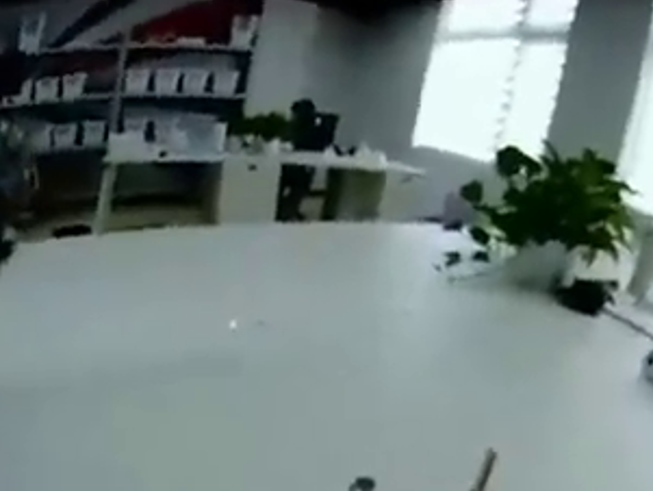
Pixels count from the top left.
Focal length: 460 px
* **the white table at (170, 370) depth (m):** 0.53
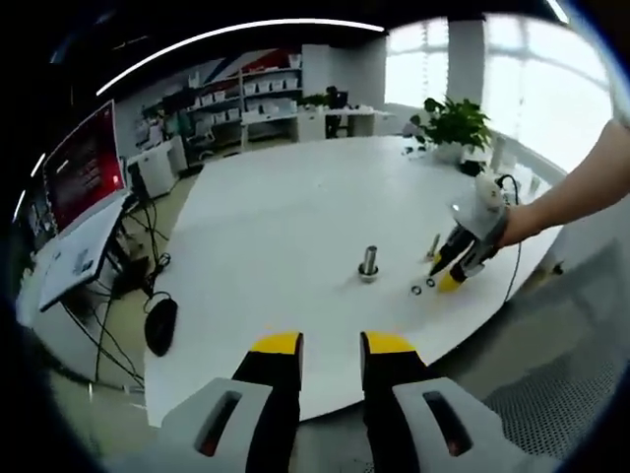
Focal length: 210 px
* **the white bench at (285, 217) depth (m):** 0.51
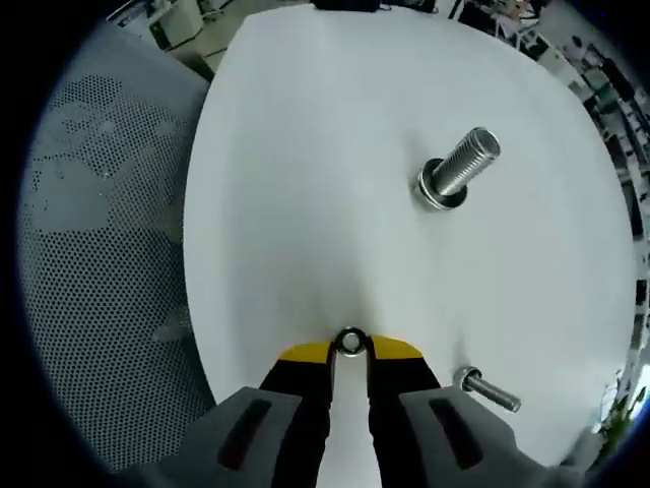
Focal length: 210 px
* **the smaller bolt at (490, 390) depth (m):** 0.08
